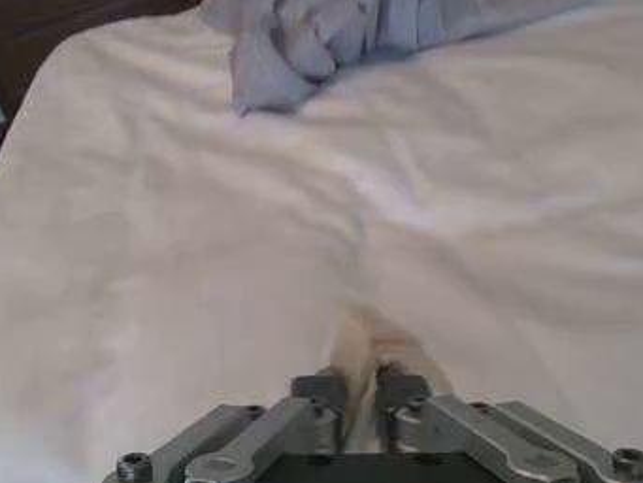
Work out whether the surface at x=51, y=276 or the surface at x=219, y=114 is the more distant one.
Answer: surface at x=219, y=114
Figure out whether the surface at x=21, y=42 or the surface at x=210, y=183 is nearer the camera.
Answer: surface at x=210, y=183
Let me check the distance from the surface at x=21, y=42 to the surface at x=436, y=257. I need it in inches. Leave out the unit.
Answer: 99.7
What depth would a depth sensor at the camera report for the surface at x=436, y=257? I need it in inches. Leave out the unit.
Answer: 17.7
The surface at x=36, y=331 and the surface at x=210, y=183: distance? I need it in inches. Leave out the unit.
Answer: 7.9
